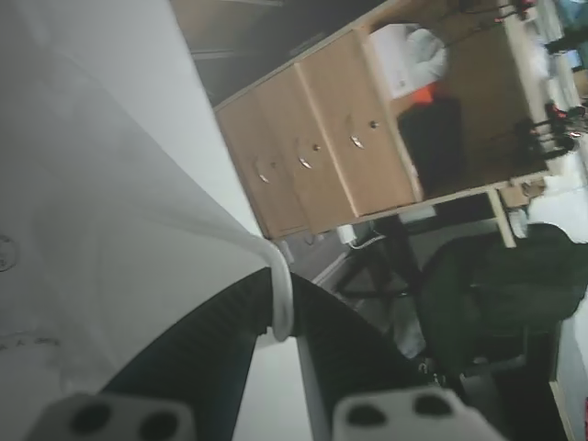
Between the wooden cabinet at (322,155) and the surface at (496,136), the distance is 60cm.
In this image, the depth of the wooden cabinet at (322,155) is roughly 140cm.
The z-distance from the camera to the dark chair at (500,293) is 183cm.
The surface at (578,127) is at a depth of 118cm.
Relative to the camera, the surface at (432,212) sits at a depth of 213cm.
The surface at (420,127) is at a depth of 139cm.
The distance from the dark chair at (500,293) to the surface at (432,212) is 50cm.
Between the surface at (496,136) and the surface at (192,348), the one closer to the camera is the surface at (192,348).
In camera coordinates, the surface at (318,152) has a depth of 140cm.
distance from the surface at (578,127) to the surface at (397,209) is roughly 55cm
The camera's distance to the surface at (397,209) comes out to 135cm.
